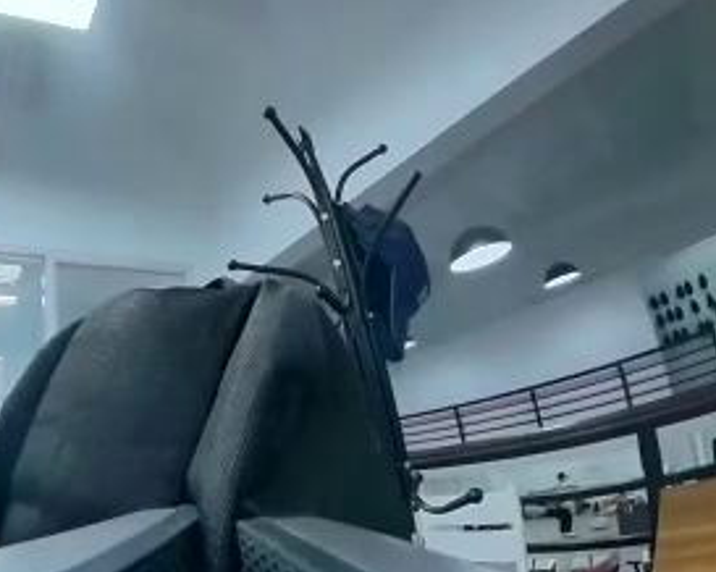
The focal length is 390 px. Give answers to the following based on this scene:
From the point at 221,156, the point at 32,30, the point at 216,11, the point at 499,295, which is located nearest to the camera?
the point at 32,30

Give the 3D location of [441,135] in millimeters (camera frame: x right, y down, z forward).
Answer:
(363, -614, 1670)

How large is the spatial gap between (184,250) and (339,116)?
1.303 m

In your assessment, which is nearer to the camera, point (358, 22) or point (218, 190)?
point (358, 22)

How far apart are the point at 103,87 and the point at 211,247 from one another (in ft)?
4.200

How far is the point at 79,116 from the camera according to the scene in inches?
78.09

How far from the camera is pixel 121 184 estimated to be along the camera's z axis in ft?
7.349

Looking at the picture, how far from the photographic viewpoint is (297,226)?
215.3 centimetres

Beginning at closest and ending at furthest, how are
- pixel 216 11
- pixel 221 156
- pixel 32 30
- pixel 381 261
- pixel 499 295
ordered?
pixel 381 261 < pixel 32 30 < pixel 216 11 < pixel 221 156 < pixel 499 295

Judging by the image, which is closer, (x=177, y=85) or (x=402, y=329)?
(x=402, y=329)

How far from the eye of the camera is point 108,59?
185.5 centimetres

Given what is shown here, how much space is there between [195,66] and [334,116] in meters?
0.998

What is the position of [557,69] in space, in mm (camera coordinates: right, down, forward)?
(780, -788, 1431)

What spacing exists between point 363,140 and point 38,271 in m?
1.857

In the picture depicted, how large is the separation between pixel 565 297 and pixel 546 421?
1938mm

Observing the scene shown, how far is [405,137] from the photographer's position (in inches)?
69.77

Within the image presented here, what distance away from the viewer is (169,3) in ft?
5.980

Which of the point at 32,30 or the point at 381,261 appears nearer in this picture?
the point at 381,261

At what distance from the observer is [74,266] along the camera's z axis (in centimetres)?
185.4

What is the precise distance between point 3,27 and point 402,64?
1.993 metres

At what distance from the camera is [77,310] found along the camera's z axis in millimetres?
1809

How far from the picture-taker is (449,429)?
704.7 centimetres

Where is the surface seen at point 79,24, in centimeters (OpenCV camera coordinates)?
(-100.2, -108.6, 116.0)
